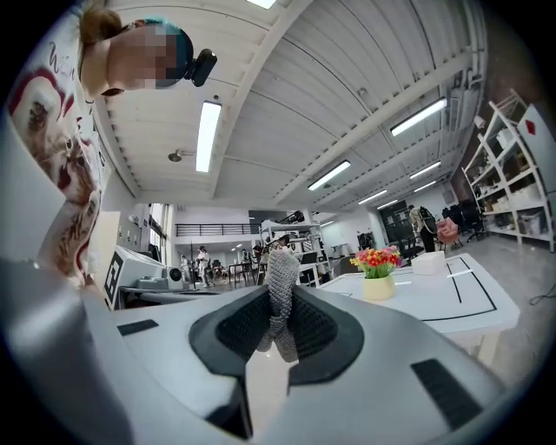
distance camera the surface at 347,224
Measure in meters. About 5.103 m.
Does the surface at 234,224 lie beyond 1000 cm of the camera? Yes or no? No.
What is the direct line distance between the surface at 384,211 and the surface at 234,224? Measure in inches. About 263.8 in.
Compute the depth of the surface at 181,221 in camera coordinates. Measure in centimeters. About 532.5 cm.
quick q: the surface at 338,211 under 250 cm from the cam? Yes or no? No.
